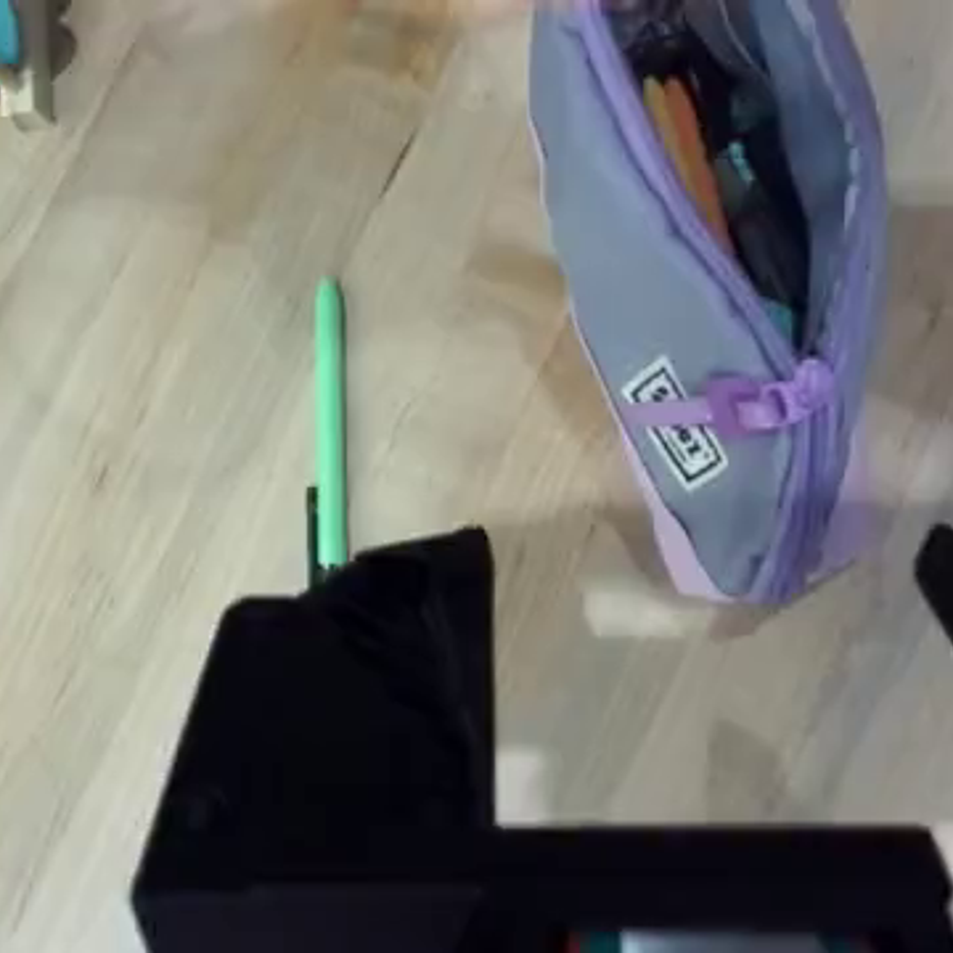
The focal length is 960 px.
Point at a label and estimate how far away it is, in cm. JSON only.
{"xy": [692, 451], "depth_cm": 29.1}
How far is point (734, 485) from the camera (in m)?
0.281
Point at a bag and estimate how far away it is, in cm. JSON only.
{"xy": [745, 385], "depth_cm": 26.7}
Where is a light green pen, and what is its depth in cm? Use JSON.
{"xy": [326, 305], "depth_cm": 37.9}
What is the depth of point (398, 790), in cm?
10.9
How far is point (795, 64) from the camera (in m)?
0.271
